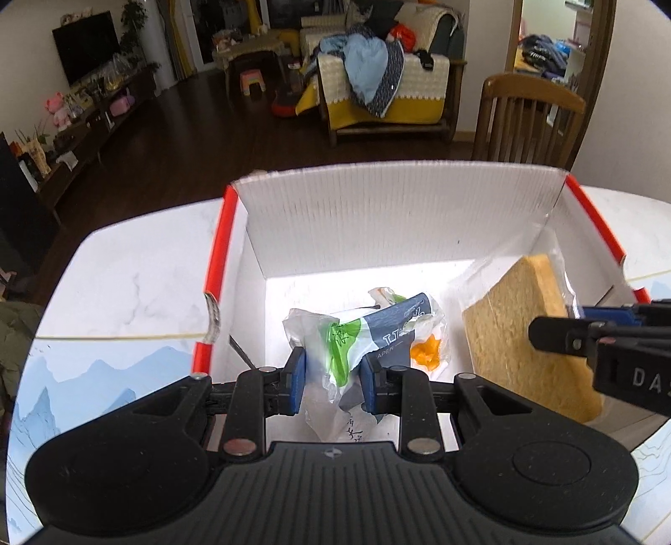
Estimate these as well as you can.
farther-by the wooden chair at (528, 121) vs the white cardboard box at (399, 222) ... 21.4 inches
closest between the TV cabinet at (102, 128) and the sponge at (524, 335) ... The sponge
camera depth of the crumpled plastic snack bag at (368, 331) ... 5.6 inches
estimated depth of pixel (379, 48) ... 48.1 inches
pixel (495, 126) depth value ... 30.8 inches
